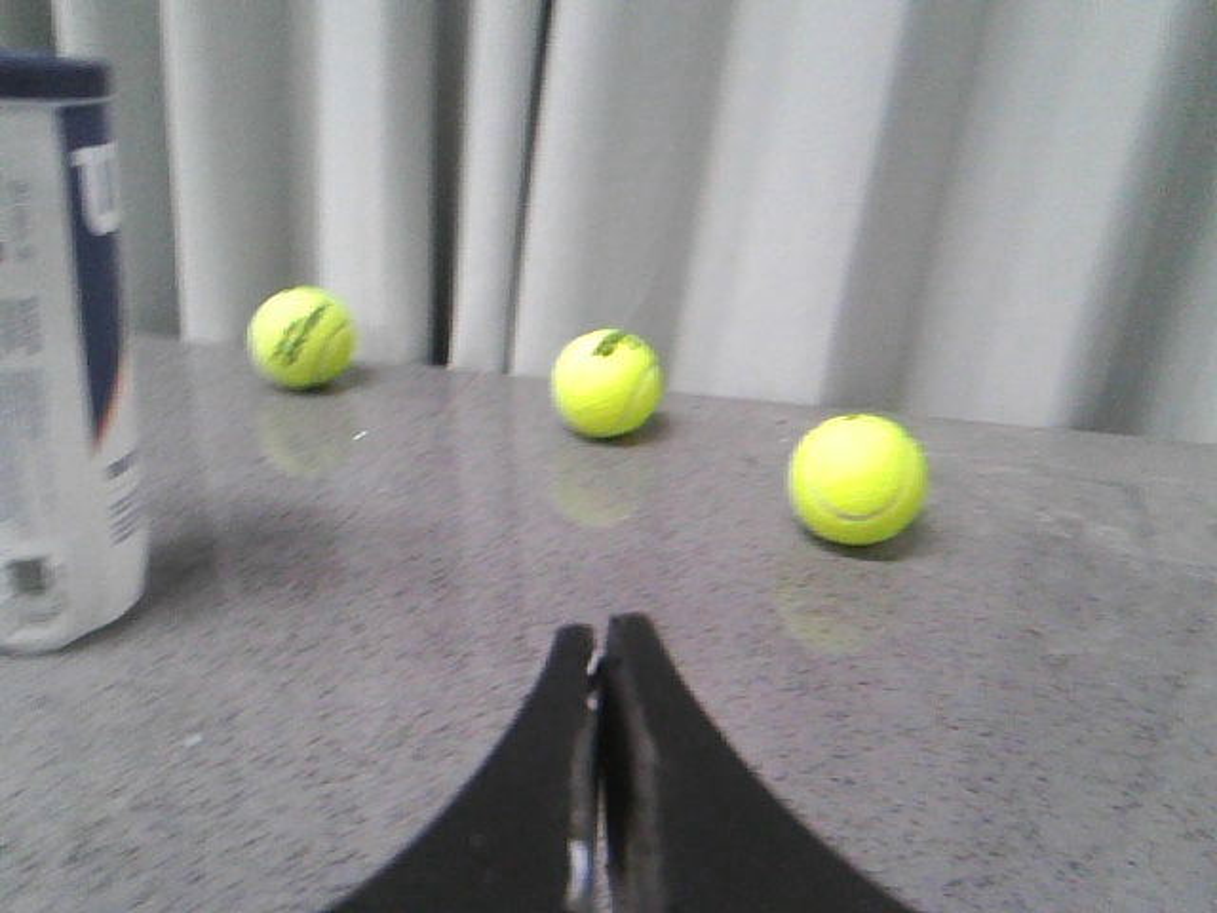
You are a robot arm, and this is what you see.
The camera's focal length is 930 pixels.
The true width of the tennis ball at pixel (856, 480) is 0.067 m.
